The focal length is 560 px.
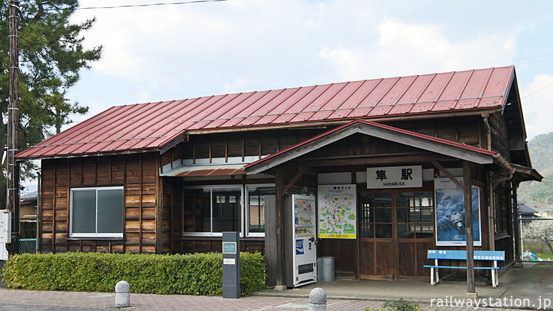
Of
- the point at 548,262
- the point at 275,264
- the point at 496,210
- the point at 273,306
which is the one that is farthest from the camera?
the point at 548,262

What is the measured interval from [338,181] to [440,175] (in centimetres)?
254

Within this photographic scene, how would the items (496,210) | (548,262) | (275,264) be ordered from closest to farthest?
1. (275,264)
2. (496,210)
3. (548,262)

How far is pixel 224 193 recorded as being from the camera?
15133mm

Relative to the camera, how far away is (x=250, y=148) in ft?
48.6

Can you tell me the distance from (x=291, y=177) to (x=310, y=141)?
1559 millimetres

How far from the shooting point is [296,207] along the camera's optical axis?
12961mm

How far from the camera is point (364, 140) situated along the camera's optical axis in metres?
11.9

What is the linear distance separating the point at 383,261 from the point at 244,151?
451 centimetres

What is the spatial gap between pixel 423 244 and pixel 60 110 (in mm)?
15912

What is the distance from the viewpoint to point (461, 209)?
12.9 m

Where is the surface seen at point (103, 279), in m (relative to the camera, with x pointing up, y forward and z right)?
(-2.97, 13.55, -4.15)

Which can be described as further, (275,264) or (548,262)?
(548,262)

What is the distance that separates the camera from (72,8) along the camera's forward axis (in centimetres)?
2420

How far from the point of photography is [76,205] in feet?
52.4

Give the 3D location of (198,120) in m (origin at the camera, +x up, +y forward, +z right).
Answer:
(0.99, 16.09, -2.22)

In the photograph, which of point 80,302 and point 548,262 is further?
point 548,262

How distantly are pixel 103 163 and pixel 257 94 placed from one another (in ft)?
17.2

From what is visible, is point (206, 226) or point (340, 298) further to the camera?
point (206, 226)

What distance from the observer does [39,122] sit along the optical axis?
2191cm

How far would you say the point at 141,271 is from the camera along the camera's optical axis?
13.1 meters

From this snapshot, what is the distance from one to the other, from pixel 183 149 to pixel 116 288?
17.6 ft

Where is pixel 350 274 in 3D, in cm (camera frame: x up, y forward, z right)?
(-299, 1414, 185)
